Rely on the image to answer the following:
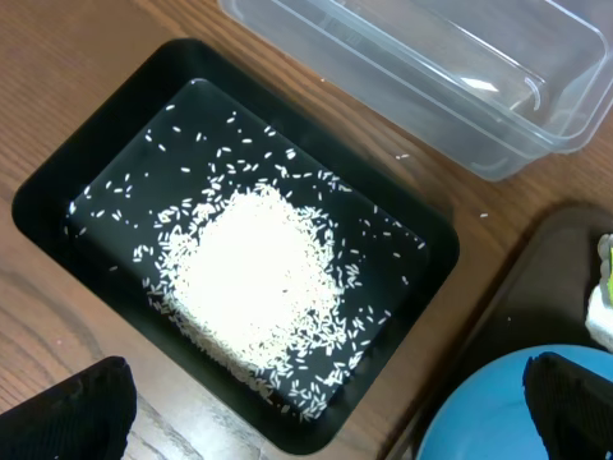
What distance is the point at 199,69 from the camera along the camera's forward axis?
0.344 metres

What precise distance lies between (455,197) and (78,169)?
293 mm

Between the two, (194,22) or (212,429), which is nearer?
(212,429)

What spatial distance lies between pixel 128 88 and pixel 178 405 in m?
0.235

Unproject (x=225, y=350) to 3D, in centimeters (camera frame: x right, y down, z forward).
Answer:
(-5.9, 8.8, 30.6)

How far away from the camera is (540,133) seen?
25.3 centimetres

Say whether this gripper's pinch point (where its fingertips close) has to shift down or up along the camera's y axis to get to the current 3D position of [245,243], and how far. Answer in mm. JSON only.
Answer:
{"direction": "up", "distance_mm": 24}

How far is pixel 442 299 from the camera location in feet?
1.033

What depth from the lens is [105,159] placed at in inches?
13.08

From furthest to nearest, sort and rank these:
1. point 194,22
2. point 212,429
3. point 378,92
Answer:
point 194,22 → point 378,92 → point 212,429

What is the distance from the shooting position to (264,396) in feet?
0.982

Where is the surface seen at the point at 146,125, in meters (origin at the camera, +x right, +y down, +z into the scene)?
(-0.130, -0.085, 0.344)

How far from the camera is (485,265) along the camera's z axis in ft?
1.051

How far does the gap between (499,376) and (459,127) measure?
0.566ft

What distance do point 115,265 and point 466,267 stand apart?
0.888 feet

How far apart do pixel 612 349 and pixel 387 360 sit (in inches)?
6.82

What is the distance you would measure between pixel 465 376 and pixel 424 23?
305mm

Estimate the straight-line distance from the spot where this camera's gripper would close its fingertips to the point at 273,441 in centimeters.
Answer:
19.4

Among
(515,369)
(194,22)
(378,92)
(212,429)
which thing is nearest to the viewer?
(515,369)

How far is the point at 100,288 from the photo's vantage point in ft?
1.021

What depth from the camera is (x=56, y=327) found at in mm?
314

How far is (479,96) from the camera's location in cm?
25.5

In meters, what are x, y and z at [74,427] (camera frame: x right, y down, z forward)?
(-0.044, 0.037, 0.080)

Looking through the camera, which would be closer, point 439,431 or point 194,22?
point 439,431

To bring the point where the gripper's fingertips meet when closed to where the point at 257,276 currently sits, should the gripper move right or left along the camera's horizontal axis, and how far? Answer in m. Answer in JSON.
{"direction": "left", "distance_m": 0.041}

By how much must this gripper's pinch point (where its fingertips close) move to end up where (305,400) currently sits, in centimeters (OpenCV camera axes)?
(-0.4, 8.9, 20.4)

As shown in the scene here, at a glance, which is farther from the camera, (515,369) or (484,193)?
(484,193)
